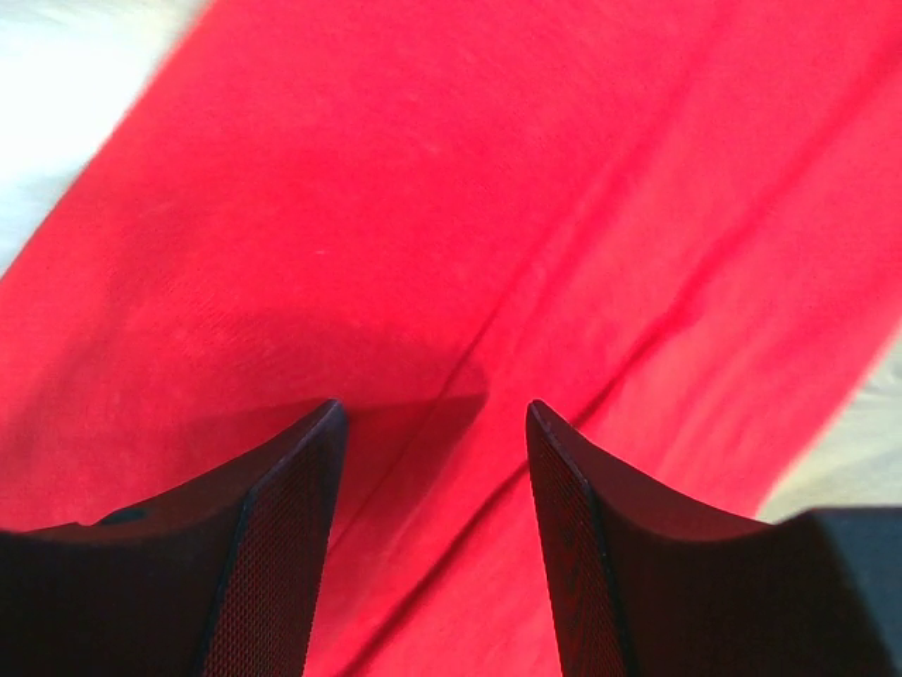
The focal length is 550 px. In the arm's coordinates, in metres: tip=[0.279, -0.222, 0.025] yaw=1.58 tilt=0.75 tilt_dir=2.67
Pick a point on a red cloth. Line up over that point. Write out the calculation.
Red cloth: at (433, 215)
Spot straight below the gripper: (423, 408)
Offset right in the image ~ 0.003 m
Offset up in the image ~ 0.053 m
Image right, in the arm's axes = (cos(yaw), sin(yaw)) = (cos(1.58), sin(1.58)) = (-0.009, 1.000)
Image up, in the arm's axes = (-sin(yaw), cos(yaw)) = (-1.000, -0.009)
Move = offset right * image right + offset up * image up = 0.003 * (-0.009, 1.000) + 0.053 * (-1.000, -0.009) = (-0.053, 0.003) m
New position = tip + move = (0.279, -0.222) + (-0.053, 0.003) = (0.226, -0.219) m
Distance to move = sqrt((-0.053)**2 + 0.003**2) = 0.053 m
Already lined up (within 0.02 m)? 0.053 >= 0.02, so no
